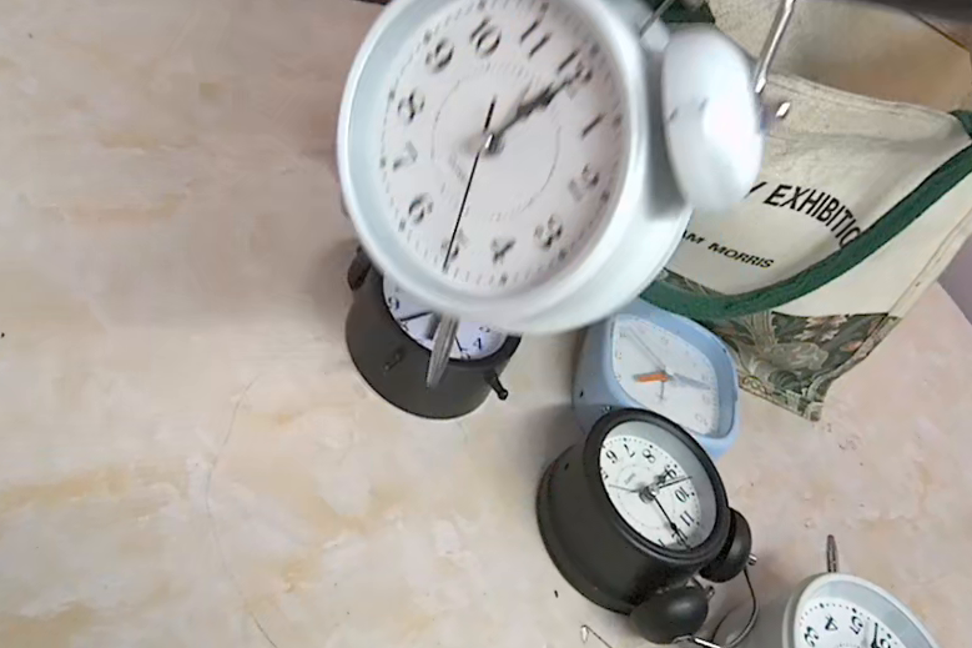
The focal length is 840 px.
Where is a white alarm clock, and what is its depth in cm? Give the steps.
Position in the image: (524, 182)
Edge pixels: (381, 270), (657, 17)
Apparent span = √((657 − 381)² + (270 − 17)²) = 374 px
Real span ≈ 11.2 cm
Distance from the camera = focal length × real span ÷ apparent span = 840 × 11.2 ÷ 374 = 25.2 cm
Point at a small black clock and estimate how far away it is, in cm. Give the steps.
Position in the image: (640, 526)
Edge pixels: (588, 599), (697, 443)
Apparent span = √((697 − 588)² + (599 − 443)²) = 190 px
Real span ≈ 9.5 cm
Distance from the camera = focal length × real span ÷ apparent span = 840 × 9.5 ÷ 190 = 42.0 cm
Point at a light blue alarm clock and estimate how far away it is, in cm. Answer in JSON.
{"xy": [658, 365], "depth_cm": 48.7}
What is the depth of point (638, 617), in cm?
39.0
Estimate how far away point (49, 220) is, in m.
0.40
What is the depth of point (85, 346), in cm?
37.1
